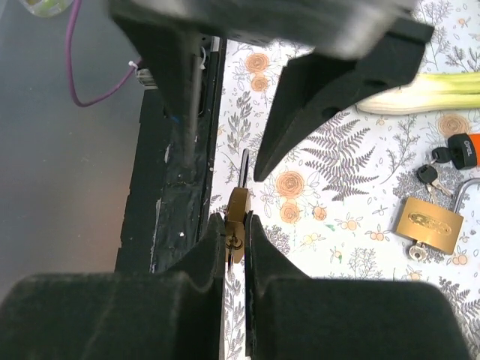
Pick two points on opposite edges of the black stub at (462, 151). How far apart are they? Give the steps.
Actual size ≈ 4.5 cm
Endpoints: (457, 134), (467, 168)
Size in pixels = √((467 − 457)² + (168 − 134)²) = 35 px
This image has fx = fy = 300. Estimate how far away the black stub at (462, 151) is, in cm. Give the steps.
Depth = focal length × actual size / size in pixels = 300 × 4.5 / 35 = 38.6 cm
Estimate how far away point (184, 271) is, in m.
0.08
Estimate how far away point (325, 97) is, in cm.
12.4
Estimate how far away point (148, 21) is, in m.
0.09
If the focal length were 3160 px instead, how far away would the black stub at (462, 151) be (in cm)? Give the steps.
Depth = focal length × actual size / size in pixels = 3160 × 4.5 / 35 = 406.3 cm
